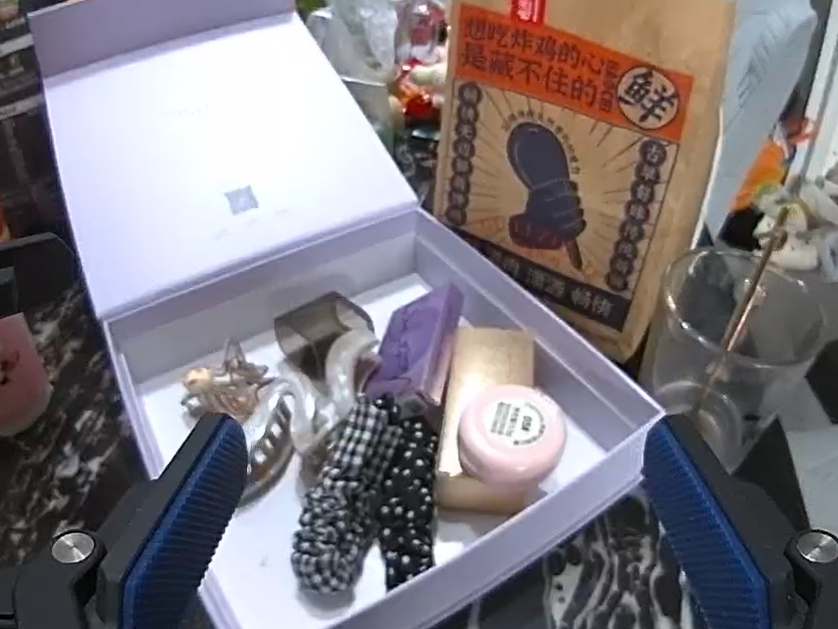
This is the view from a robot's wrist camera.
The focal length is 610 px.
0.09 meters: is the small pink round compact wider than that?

No.

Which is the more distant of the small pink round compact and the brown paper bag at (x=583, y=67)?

The brown paper bag.

